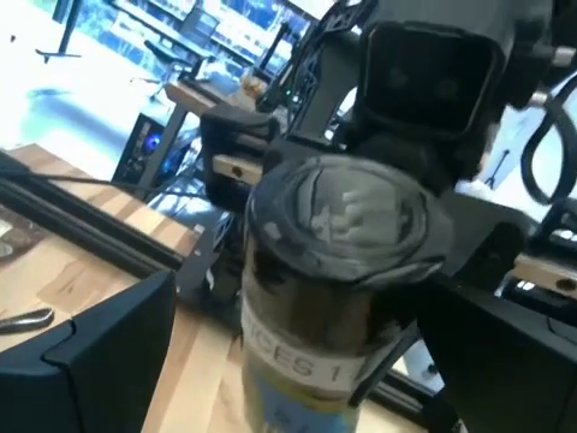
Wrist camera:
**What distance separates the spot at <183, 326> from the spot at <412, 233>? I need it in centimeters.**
Around 43.6 centimeters, point to point.

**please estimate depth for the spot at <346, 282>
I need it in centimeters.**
Estimated at 7.4 centimeters.

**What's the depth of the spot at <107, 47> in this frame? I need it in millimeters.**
Roughly 3859 millimeters from the viewpoint.

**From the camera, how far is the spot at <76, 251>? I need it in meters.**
Roughly 0.478 meters.

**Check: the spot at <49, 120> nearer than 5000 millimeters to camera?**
yes

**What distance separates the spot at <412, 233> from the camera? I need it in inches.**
3.3 inches.

